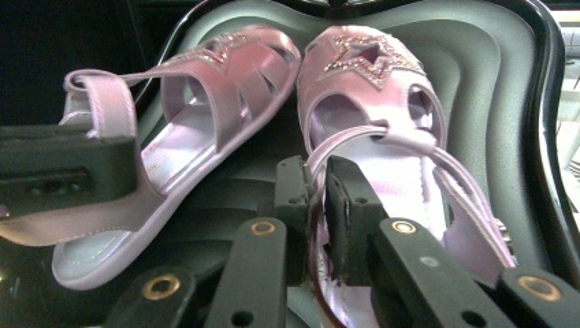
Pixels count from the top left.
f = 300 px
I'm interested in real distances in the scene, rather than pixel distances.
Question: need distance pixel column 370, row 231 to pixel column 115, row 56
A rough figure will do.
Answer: Approx. 1314 mm.

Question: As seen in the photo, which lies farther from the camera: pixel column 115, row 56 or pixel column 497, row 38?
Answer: Pixel column 115, row 56.

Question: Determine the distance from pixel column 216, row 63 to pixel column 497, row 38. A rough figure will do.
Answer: Approx. 177 mm.

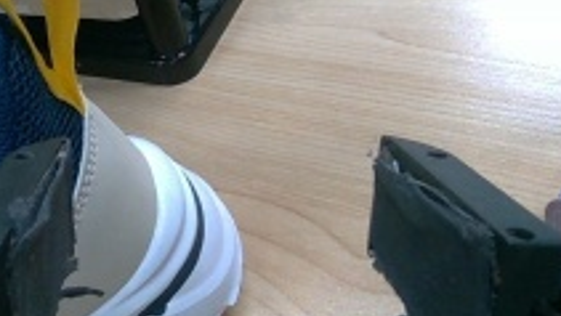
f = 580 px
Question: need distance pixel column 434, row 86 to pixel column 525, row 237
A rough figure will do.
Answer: Approx. 164 mm.

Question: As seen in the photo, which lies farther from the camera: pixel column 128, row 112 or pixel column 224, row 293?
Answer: Pixel column 128, row 112.

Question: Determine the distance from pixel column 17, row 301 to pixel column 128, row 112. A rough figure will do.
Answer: Approx. 187 mm.

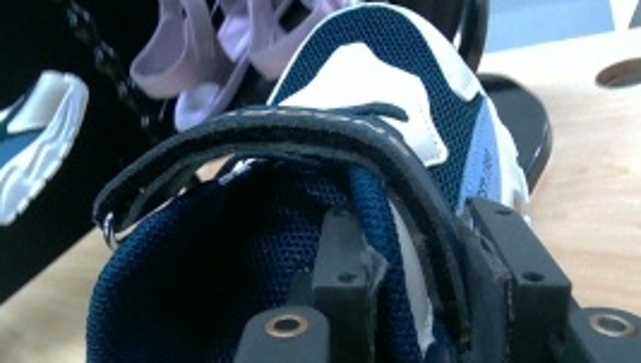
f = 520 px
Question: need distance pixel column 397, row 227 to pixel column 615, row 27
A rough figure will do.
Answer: Approx. 1789 mm.

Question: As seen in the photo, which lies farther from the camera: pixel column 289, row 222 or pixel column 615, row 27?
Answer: Pixel column 615, row 27.

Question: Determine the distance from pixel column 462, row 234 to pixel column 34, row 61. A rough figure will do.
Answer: Approx. 1295 mm.

